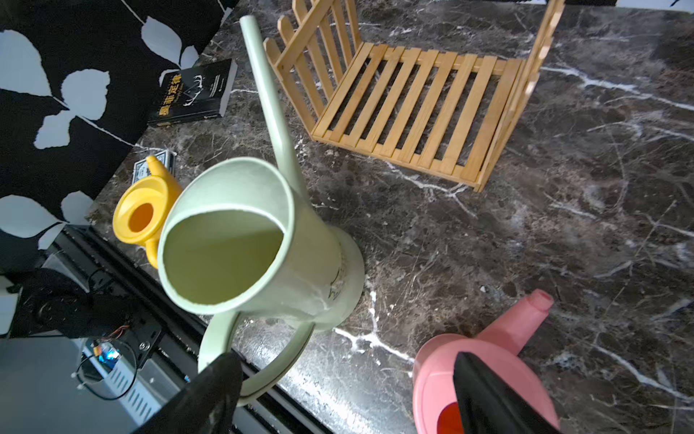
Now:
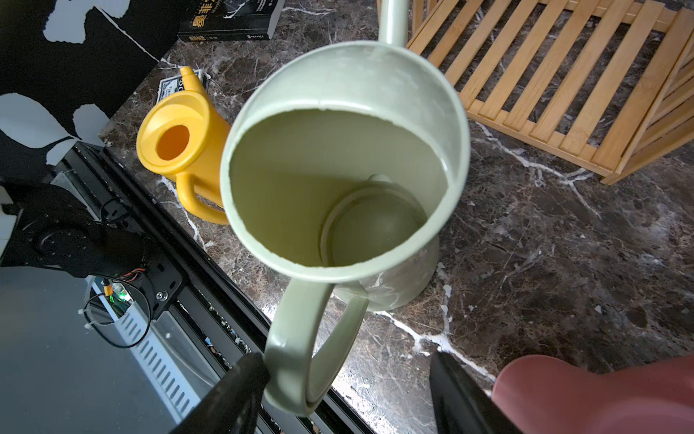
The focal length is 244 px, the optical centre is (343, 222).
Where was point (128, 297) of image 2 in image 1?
[116, 354]
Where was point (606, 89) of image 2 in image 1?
[466, 121]
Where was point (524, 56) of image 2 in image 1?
[408, 105]
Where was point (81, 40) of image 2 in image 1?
[66, 143]
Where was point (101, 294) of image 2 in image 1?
[91, 356]
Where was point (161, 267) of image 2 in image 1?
[143, 321]
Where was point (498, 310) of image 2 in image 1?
[412, 304]
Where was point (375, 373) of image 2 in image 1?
[324, 376]
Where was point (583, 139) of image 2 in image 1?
[453, 162]
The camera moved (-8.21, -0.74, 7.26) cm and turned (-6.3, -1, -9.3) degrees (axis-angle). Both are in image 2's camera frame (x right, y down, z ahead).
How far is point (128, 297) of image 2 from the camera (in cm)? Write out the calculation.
Match in image 1: (116, 354)
Lens distortion: small, but non-square pixels can throw off triangulation
Estimated depth ≈ 35.0 cm
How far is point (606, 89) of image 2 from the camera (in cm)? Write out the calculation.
Match in image 1: (466, 121)
Lens distortion: small, but non-square pixels can throw off triangulation
Estimated depth ≈ 26.9 cm
